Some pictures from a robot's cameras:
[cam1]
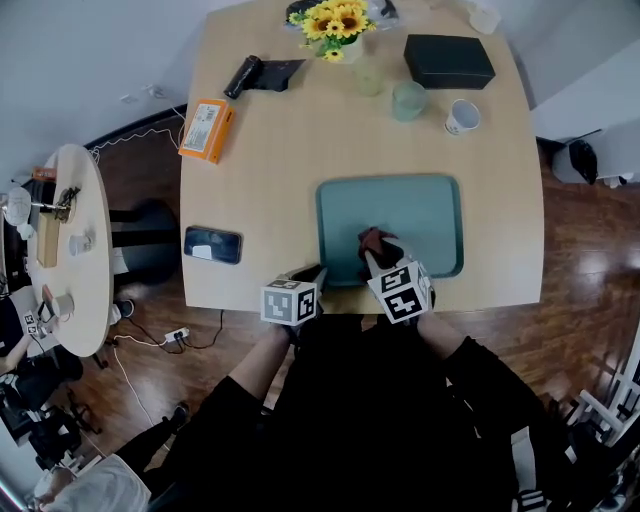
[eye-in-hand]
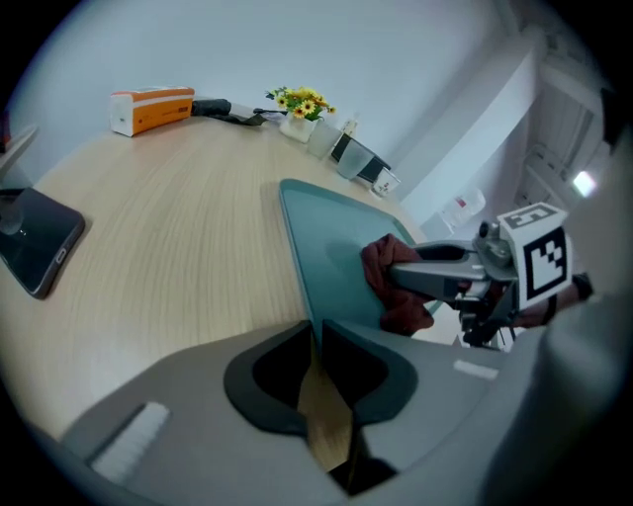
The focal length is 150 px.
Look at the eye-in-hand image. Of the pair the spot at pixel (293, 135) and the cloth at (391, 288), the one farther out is the spot at pixel (293, 135).
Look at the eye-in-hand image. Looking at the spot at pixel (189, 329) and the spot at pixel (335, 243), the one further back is the spot at pixel (335, 243).
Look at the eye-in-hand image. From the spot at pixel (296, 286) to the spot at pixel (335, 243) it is 8.7 cm.
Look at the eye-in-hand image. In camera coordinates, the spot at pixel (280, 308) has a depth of 10.8 cm.
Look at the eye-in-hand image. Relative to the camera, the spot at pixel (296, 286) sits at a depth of 12.7 cm.
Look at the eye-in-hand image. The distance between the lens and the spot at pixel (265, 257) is 12.8 cm.
